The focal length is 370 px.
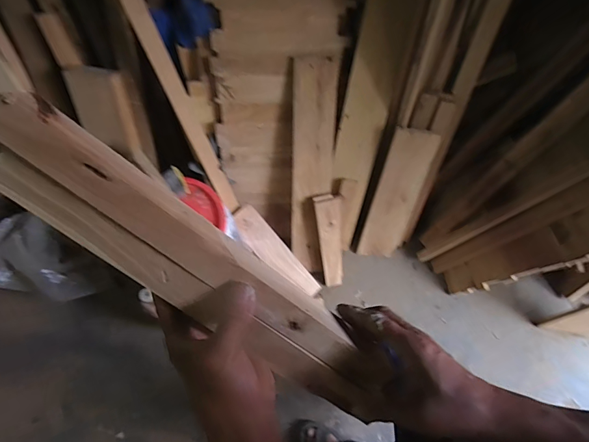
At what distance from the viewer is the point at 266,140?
46.30 inches

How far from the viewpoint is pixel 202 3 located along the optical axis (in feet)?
2.97

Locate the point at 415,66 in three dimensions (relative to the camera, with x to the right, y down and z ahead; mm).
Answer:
(303, -386, 931)

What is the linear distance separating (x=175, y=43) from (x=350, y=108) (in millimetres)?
518

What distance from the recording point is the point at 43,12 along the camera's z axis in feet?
3.09

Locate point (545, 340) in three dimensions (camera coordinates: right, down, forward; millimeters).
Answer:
(866, 414, 1286)

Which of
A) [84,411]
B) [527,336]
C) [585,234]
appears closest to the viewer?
[585,234]

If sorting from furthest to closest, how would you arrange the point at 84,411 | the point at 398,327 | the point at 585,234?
the point at 84,411
the point at 585,234
the point at 398,327

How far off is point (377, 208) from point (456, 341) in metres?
0.56

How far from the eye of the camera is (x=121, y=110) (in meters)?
1.05

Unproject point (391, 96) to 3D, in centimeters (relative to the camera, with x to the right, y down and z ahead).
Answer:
(26.4, -33.8, 101.2)

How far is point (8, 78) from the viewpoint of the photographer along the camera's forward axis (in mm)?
1061

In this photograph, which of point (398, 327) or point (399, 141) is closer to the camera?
point (398, 327)

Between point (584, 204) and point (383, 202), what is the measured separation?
0.55 metres

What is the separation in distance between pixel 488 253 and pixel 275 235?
711 mm

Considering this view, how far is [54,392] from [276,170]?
3.316ft

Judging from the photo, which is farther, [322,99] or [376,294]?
[376,294]

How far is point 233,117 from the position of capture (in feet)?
3.68

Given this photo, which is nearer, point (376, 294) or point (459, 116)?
point (459, 116)

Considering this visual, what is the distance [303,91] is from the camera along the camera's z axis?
1044 mm

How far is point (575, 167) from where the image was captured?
39.43 inches

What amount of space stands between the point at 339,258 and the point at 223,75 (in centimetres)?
70.4

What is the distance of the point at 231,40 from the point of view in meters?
0.97
